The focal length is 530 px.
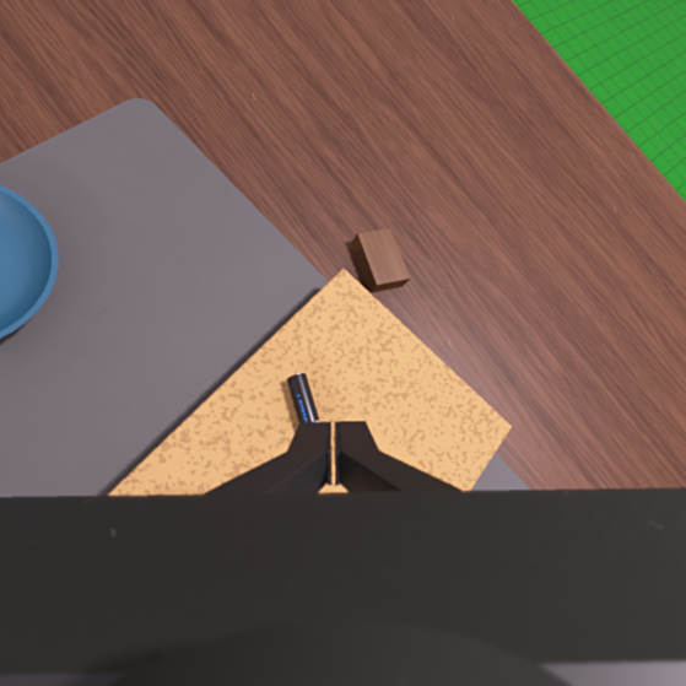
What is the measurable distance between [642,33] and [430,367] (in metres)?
1.946

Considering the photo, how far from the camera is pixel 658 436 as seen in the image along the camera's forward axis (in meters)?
0.382

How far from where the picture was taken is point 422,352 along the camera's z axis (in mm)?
308

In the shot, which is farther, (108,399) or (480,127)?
(480,127)

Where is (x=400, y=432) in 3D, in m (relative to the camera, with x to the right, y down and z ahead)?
(0.031, 0.048, 0.287)

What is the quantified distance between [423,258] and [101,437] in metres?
0.230

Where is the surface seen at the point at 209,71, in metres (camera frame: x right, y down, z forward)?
(-0.091, -0.185, 0.365)

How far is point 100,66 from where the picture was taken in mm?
339

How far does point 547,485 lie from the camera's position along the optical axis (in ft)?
1.117

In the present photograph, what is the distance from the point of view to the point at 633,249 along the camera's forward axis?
1.444 ft

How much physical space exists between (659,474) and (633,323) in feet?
0.374

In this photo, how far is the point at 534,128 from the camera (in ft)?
1.482

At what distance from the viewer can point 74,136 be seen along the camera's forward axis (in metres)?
0.316

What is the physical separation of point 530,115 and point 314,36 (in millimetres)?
192

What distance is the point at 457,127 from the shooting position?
1.387 ft

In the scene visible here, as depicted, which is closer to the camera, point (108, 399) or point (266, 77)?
point (108, 399)

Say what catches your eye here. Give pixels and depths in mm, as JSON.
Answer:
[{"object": "block", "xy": [379, 260], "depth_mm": 341}, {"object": "battery", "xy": [302, 398], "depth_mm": 266}]

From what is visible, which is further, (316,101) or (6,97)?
(316,101)
